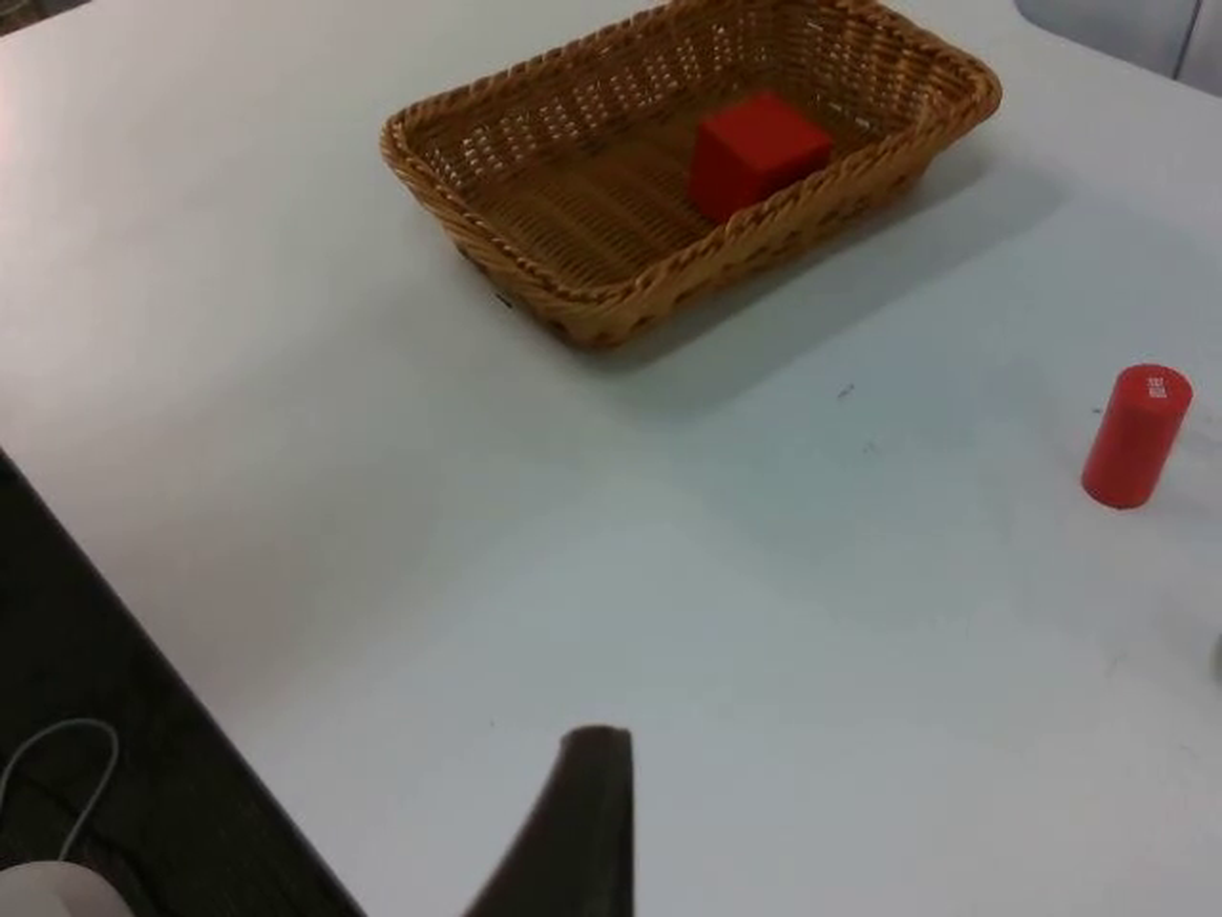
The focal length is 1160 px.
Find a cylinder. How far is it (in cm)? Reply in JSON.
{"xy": [1137, 434], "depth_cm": 47.0}
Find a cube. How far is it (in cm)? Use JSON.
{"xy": [758, 151], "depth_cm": 57.5}
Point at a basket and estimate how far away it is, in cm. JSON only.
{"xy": [575, 304], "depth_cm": 52.2}
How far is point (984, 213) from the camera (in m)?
0.642
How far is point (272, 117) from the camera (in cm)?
73.9
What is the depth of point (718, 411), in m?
0.550
